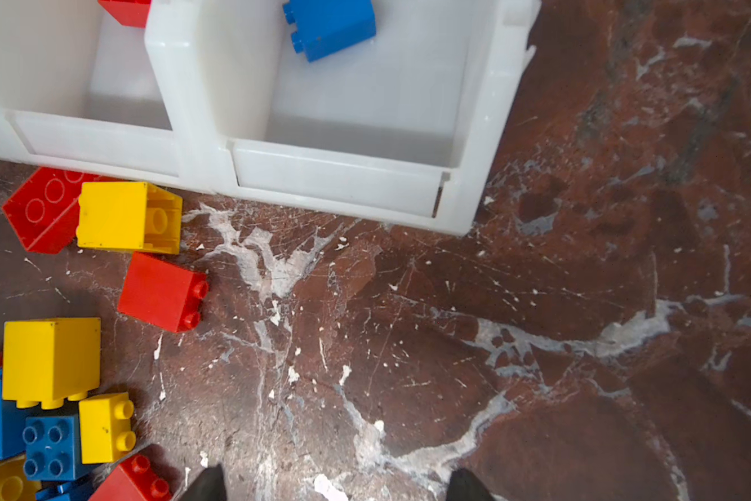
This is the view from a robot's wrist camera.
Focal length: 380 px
> Of the gripper's right or left sides in the wrist camera view, which one has the blue brick near (49, 435)?
left
> Suppose a coordinate system puts the blue lego near (328, 8) at a higher x than the blue brick near (49, 435). Toward which image side, right or left, does x increase?
right
